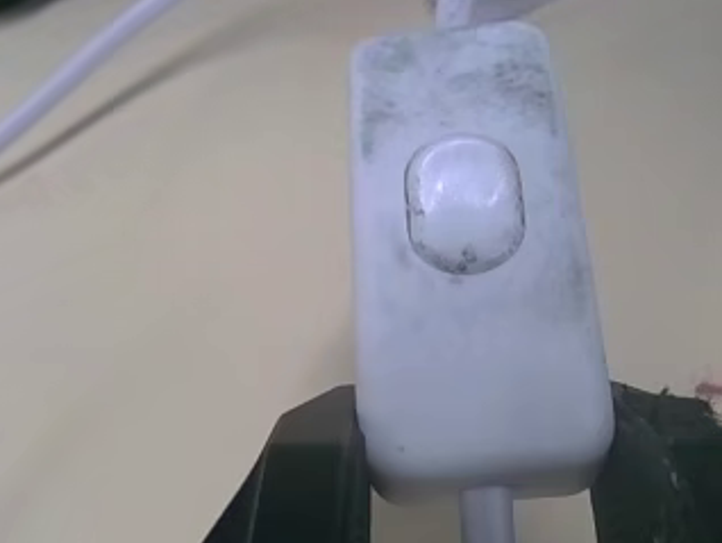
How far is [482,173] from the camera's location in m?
0.089

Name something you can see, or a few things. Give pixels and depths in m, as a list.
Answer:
- small white switch (471, 260): 0.085 m

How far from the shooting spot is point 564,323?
0.082 metres

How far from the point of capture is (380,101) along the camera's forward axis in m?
0.098

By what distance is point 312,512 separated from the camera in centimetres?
7.1

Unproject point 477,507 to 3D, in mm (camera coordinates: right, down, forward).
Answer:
(11, 23, 84)

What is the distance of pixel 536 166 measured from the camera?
0.090m

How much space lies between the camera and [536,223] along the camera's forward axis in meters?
0.087

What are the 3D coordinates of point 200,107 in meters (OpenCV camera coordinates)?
(-0.039, -0.040, 0.225)

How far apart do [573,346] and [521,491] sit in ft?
0.050

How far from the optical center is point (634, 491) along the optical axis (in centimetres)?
7.6

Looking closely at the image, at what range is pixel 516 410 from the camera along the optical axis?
0.080 meters

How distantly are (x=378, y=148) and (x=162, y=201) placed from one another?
0.392 feet

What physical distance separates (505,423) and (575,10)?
183 millimetres

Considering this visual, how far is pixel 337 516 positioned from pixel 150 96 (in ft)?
0.593
